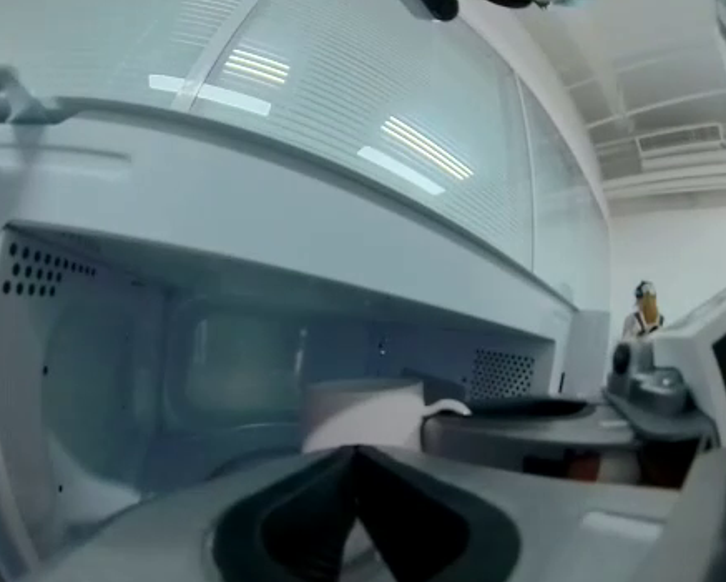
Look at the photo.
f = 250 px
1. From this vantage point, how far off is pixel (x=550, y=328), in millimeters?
183 millimeters
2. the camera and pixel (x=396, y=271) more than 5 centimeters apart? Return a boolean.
true
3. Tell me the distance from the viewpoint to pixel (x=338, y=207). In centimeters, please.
8.3 centimeters
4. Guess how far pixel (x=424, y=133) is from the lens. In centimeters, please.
63.9 centimeters
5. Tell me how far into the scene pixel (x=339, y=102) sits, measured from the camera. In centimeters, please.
49.8 centimeters
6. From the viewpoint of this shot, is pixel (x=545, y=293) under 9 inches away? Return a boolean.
true
